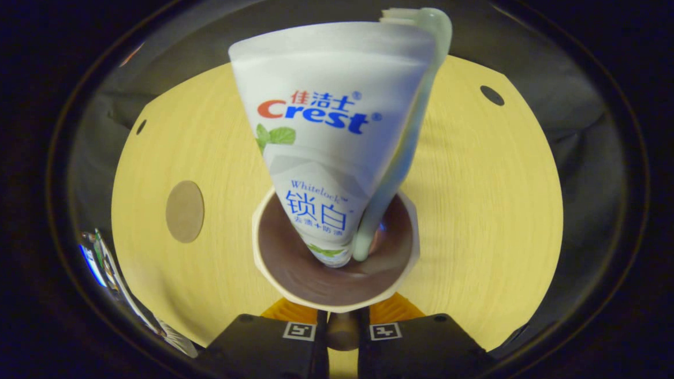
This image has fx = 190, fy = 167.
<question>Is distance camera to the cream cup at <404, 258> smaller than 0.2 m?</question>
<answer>Yes</answer>
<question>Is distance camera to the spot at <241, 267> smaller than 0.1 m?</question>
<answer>No</answer>
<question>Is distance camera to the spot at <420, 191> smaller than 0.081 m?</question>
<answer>No</answer>
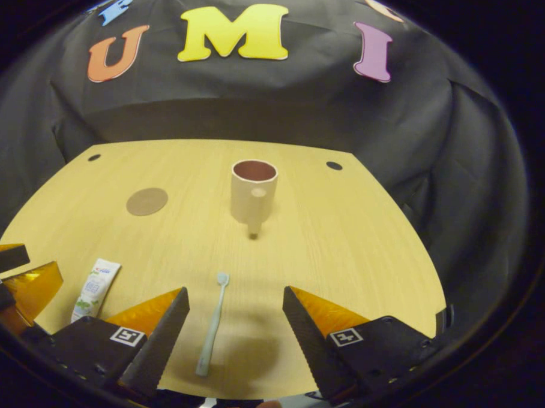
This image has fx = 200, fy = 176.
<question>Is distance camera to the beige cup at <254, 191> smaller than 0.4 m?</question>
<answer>Yes</answer>
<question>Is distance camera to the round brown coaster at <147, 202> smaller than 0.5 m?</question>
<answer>Yes</answer>
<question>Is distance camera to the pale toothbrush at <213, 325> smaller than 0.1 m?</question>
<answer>No</answer>
